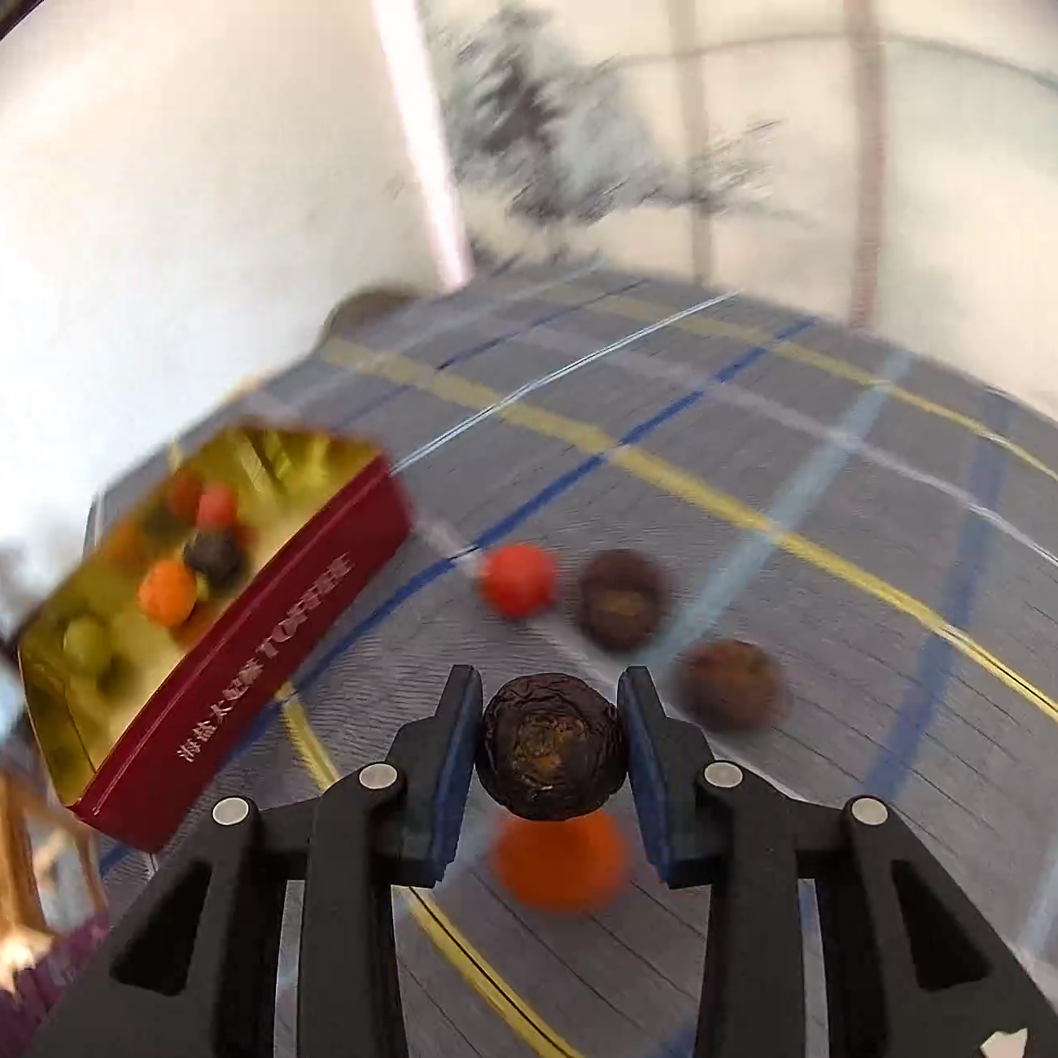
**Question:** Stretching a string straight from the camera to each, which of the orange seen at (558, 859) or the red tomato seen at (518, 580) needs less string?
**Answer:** The orange.

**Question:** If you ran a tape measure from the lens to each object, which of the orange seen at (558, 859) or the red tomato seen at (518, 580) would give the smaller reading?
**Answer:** The orange.

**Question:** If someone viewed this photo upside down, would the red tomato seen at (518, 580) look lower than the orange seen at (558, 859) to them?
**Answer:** Yes.

